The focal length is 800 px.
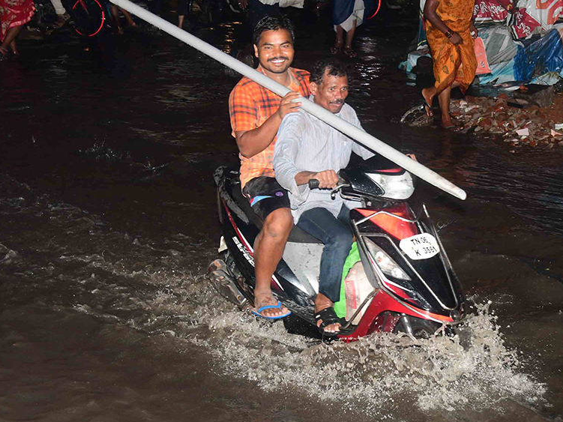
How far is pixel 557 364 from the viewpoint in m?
3.98

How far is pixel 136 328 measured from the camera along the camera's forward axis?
464 cm

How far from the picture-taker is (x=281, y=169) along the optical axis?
387cm

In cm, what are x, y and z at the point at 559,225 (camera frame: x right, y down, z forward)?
(202, 11, 578)

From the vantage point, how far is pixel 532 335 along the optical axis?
4280 millimetres

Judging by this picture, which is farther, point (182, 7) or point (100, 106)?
point (182, 7)

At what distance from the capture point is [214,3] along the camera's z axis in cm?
1523

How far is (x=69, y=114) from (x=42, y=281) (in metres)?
4.52

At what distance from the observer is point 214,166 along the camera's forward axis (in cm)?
753

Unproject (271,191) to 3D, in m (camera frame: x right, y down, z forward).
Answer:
(-0.05, -0.10, 4.02)

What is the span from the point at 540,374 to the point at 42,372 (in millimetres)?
2527

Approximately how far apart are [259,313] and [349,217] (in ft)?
2.59

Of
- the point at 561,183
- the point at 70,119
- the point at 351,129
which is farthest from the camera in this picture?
the point at 70,119

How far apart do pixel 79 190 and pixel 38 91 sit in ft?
13.3

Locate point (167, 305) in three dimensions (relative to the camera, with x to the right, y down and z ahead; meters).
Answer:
(-0.70, 0.58, 4.93)

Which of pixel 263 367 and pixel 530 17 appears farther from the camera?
pixel 530 17

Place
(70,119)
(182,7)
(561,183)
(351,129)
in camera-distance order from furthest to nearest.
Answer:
(182,7)
(70,119)
(561,183)
(351,129)

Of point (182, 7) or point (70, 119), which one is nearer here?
point (70, 119)

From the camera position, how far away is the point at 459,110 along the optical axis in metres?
8.98

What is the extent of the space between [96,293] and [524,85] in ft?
20.4

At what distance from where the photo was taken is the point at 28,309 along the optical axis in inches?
192

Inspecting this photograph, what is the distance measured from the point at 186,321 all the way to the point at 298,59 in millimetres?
7915

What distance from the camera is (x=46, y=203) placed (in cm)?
670
